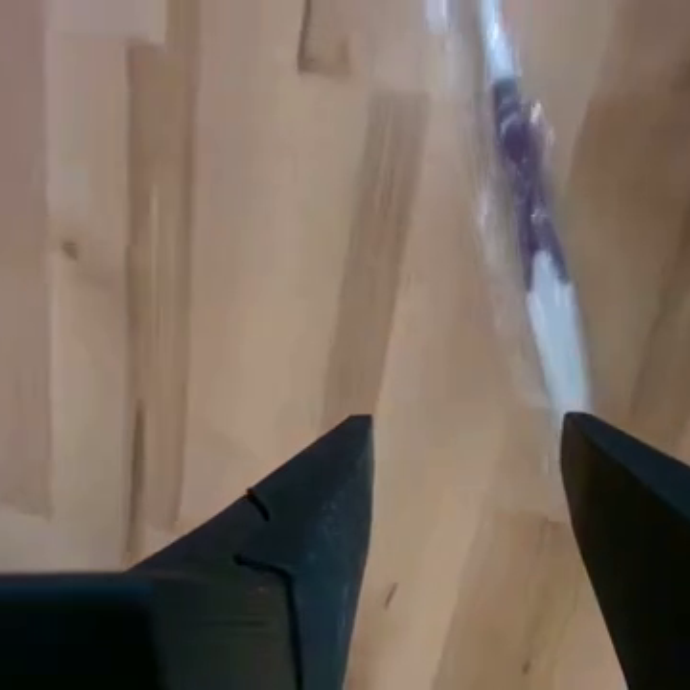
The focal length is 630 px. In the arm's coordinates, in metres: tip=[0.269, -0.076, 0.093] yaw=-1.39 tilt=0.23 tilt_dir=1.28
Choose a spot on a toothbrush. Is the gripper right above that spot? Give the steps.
Toothbrush: at (554, 322)
Going straight down, the gripper lands at: (516, 323)
Offset right in the image ≈ 0.012 m
Offset up in the image ≈ 0.001 m
Image right, in the arm's axes = (cos(yaw), sin(yaw)) = (cos(-1.39), sin(-1.39)) = (0.180, -0.984)
Image up, in the arm's axes = (-sin(yaw), cos(yaw)) = (0.984, 0.180)
Move = offset right * image right + offset up * image up = 0.012 * (0.180, -0.984) + 0.001 * (0.984, 0.180) = (0.003, -0.012) m
New position = tip + move = (0.269, -0.076) + (0.003, -0.012) = (0.272, -0.088) m
Length of the move = sqrt(0.003^2 + (-0.012)^2) = 0.012 m
Lined up (within 0.02 m)? 0.012 < 0.02, so yes
